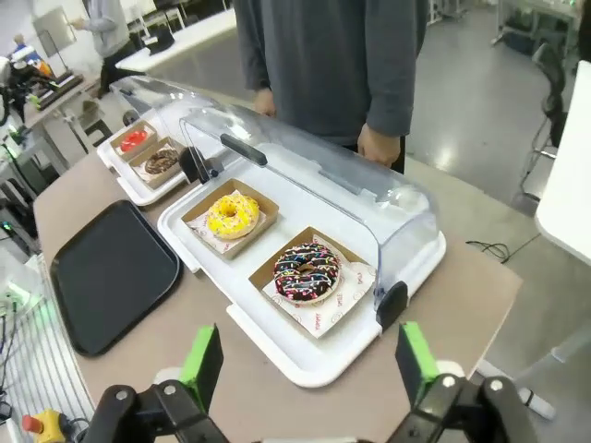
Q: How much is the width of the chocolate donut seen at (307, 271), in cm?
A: approx. 9.3 cm
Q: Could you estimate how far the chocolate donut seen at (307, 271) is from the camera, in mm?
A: approx. 460 mm
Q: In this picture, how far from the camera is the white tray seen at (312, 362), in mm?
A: approx. 394 mm
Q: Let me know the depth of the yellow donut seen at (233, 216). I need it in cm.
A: approx. 57.8 cm
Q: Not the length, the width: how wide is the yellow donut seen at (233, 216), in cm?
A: approx. 9.3 cm
